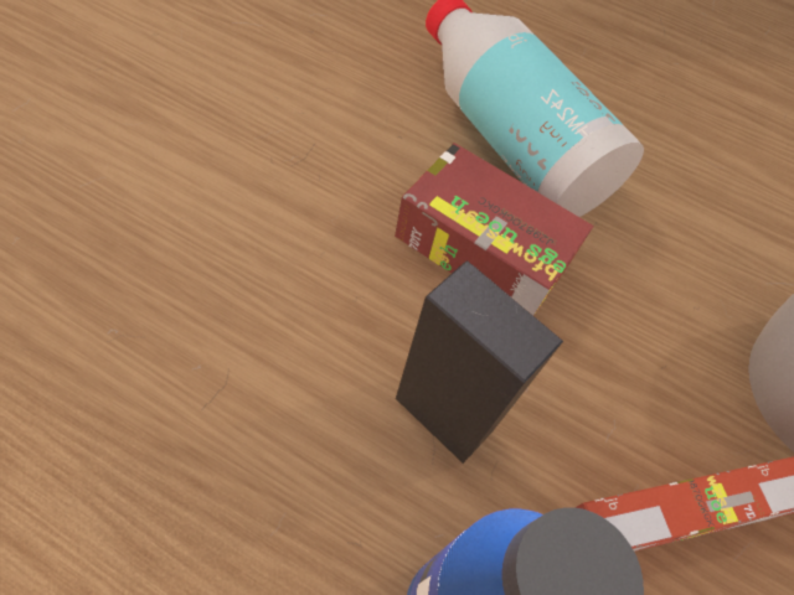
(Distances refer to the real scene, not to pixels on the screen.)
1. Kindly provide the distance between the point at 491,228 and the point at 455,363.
0.111 m.
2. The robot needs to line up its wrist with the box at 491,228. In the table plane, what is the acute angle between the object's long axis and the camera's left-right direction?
36°.
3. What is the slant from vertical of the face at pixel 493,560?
19°.
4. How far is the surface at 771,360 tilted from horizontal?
83°.
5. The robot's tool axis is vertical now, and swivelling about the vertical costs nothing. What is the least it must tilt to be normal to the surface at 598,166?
89°.
